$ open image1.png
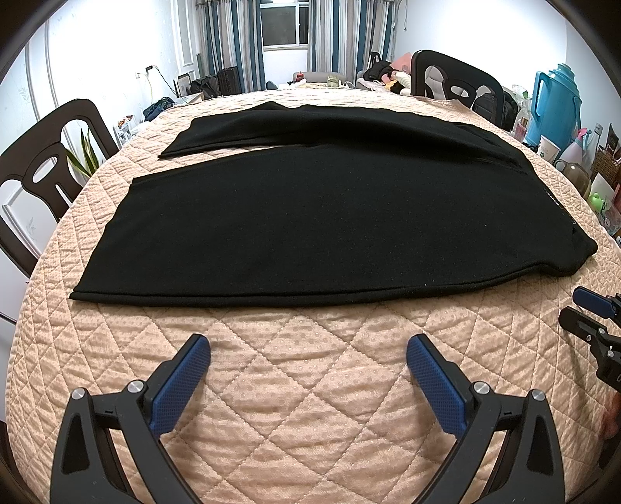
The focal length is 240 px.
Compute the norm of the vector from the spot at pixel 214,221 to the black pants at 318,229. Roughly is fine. About 3 in apart.
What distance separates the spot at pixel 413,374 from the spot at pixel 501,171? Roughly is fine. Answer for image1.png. approx 11 in
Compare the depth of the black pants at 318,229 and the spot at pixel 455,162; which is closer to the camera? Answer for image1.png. The nearer one is the black pants at 318,229.
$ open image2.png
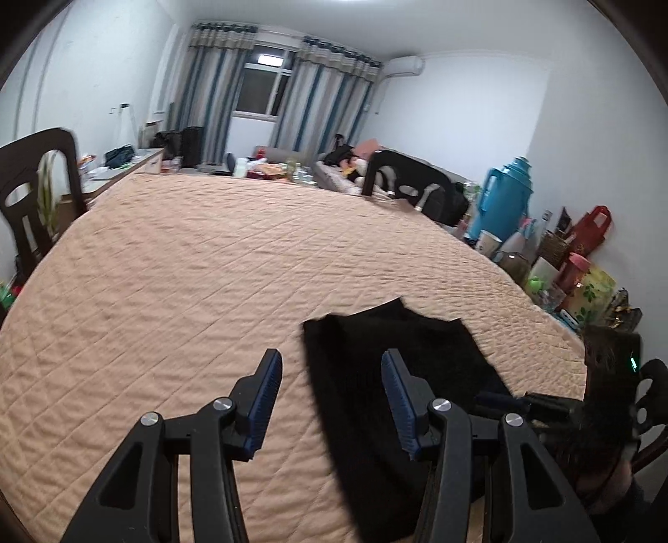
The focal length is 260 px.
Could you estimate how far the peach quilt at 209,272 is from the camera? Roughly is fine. Roughly 11 in.
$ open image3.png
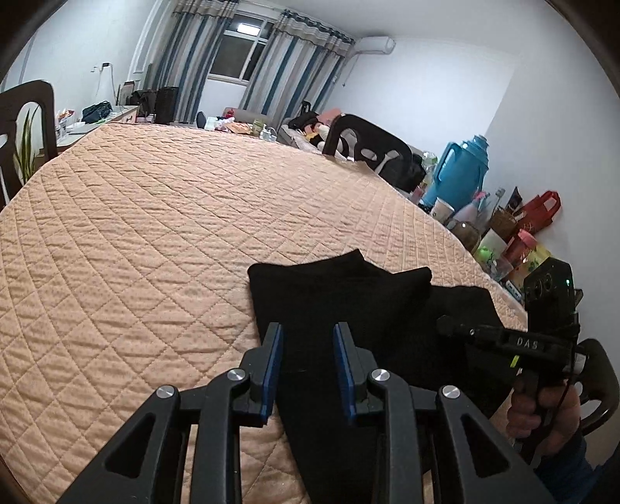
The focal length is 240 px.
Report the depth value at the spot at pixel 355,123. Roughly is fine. About 27 in.
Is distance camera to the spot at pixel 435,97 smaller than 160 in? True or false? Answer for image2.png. True.
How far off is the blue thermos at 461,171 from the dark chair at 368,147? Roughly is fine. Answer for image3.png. They're about 14 in apart.
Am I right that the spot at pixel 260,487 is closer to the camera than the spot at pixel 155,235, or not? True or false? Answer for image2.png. True.
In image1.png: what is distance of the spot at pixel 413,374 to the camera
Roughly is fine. It's about 4 in away.
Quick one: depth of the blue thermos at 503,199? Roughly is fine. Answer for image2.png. 26 in.
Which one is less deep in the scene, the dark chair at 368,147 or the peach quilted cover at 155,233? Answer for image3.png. The peach quilted cover is nearer the lens.
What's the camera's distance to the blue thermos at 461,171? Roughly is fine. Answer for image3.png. Approximately 25 in.
